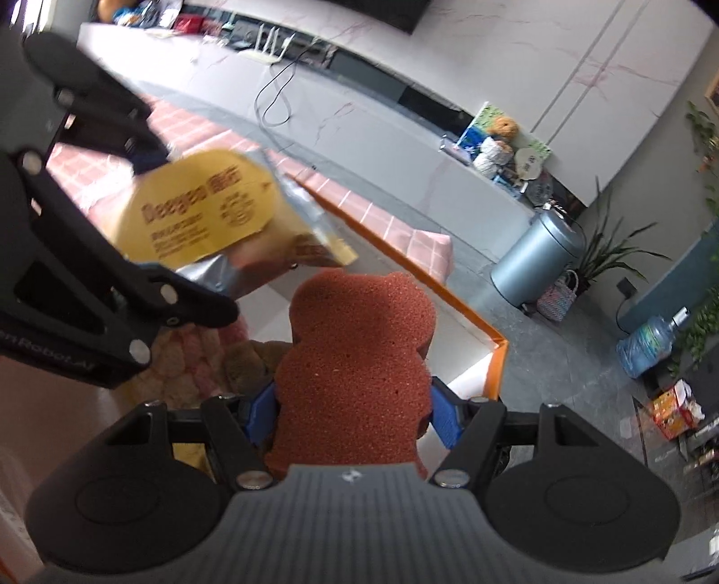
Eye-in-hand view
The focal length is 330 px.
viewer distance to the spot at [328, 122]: 1.3 meters.
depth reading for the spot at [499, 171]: 1.3 meters.
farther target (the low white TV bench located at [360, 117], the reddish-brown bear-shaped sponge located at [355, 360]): The low white TV bench.
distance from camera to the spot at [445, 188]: 1.4 meters.
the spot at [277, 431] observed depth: 0.1 meters.
